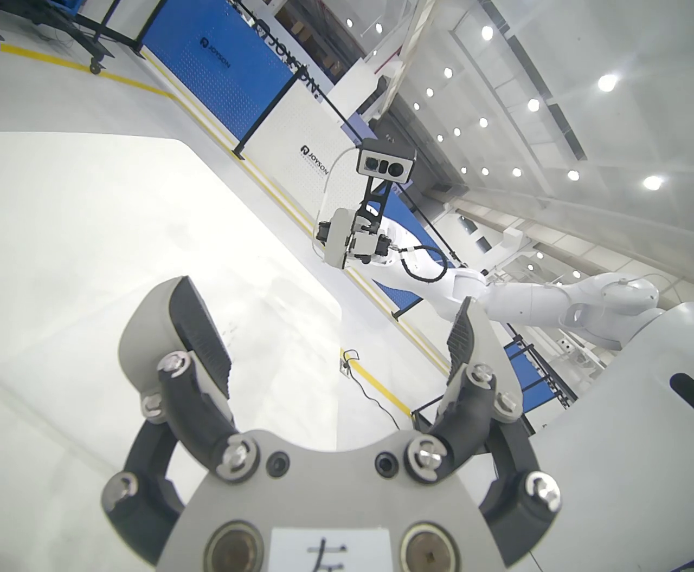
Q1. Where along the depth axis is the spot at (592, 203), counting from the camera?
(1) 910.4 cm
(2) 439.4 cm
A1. (2) 439.4 cm

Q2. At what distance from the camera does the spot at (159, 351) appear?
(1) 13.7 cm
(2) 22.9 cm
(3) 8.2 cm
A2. (3) 8.2 cm

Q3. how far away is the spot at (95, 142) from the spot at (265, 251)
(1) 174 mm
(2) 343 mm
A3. (2) 343 mm

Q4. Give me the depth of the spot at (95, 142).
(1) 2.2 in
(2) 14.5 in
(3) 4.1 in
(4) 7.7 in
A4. (2) 14.5 in

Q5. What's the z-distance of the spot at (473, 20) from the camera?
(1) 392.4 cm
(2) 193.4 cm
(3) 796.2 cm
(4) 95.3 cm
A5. (1) 392.4 cm

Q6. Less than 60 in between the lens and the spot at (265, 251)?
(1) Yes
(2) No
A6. (1) Yes

